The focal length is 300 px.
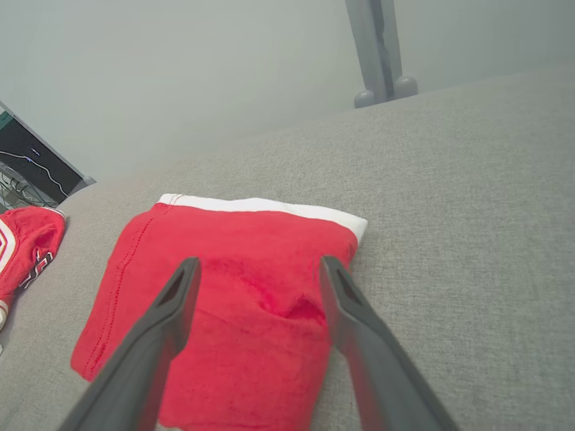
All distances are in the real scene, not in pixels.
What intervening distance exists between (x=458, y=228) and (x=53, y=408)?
332 mm

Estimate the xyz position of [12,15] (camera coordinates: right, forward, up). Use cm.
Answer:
(-60.7, 56.3, 44.7)

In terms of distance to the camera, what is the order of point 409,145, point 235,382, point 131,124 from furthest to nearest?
point 131,124
point 409,145
point 235,382

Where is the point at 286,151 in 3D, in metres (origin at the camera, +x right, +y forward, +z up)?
(-0.002, 0.342, 0.074)

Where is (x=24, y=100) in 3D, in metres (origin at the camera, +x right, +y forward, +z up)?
(-0.752, 0.752, 0.333)

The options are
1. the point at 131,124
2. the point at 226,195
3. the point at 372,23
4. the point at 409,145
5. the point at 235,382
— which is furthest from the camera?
the point at 131,124

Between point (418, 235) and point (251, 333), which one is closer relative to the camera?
point (251, 333)

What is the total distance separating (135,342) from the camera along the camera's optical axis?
0.07 meters

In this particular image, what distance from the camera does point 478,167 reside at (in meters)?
0.23

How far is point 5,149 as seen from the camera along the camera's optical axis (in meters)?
1.11

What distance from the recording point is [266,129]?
2.310 feet

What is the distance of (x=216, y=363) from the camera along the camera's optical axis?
142 mm

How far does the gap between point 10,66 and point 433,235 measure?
102.2 centimetres

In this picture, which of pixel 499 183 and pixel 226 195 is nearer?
pixel 499 183

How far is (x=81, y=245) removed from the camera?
0.37m

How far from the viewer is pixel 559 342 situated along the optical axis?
0.14 metres

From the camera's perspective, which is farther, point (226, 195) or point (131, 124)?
point (131, 124)

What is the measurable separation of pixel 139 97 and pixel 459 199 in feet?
2.41

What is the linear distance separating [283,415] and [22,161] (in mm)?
1622

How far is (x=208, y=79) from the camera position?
0.63 metres

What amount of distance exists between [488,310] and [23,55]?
3.271 feet

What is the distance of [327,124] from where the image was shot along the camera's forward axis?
35.4 cm

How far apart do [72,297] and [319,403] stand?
29.0 centimetres
